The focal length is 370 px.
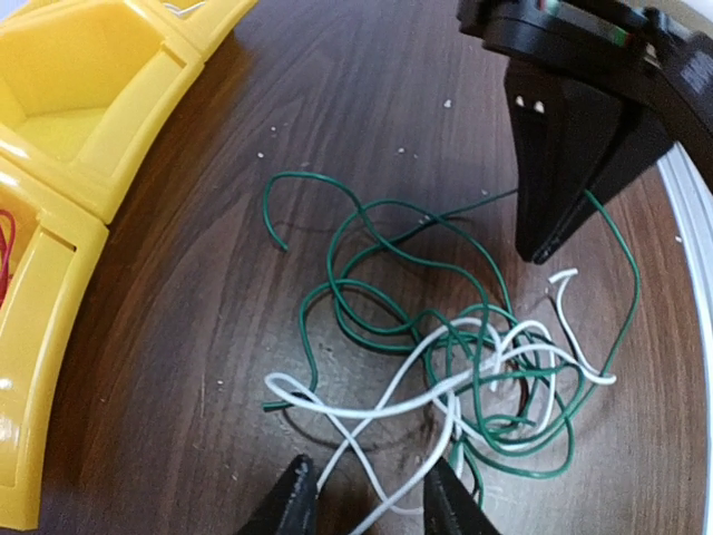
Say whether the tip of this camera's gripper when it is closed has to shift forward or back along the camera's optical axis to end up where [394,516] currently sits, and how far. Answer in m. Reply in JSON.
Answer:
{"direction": "forward", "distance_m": 0.021}

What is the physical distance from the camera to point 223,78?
217mm

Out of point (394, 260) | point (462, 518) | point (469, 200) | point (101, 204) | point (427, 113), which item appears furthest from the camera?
point (427, 113)

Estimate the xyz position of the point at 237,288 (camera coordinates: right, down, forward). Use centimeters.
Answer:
(-5.3, 0.4, 14.9)

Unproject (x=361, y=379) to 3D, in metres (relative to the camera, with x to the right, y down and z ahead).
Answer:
(-0.002, 0.037, 0.137)

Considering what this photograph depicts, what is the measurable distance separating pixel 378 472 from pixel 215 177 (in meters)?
0.15

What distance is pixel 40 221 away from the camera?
9.9cm

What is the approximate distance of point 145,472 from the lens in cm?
11.0

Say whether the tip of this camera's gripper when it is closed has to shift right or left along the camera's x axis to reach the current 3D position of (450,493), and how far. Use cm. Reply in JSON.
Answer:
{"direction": "right", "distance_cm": 1.7}

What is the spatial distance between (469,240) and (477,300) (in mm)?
31

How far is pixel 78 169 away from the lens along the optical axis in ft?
0.37

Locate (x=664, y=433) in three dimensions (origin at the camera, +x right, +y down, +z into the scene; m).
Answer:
(0.147, 0.076, 0.133)

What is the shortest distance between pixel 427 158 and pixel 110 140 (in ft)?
0.52

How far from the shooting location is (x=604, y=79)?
0.08m

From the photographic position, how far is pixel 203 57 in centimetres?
17.9

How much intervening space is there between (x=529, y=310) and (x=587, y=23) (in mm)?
119

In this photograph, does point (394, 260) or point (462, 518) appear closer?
point (462, 518)

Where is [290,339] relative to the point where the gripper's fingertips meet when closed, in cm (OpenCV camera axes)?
(-3.0, -3.0, 4.8)

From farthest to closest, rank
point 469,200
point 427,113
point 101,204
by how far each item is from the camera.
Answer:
point 427,113 → point 469,200 → point 101,204

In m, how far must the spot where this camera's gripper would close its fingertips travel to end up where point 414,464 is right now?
0.04

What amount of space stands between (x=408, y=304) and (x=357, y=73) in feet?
0.56

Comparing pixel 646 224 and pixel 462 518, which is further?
pixel 646 224

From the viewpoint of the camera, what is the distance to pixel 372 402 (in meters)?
0.13

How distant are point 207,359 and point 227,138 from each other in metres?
0.12

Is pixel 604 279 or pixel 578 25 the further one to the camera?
pixel 604 279

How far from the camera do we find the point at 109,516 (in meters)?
0.10

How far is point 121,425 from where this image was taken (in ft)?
0.38
